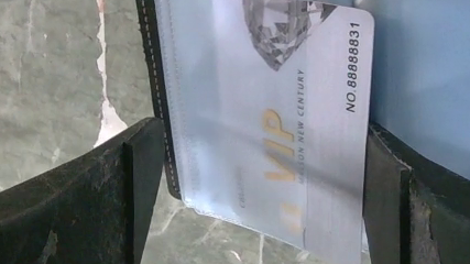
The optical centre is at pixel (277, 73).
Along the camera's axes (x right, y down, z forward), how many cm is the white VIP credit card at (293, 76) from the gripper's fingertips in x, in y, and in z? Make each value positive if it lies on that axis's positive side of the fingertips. 1.1, -1.8, -0.3
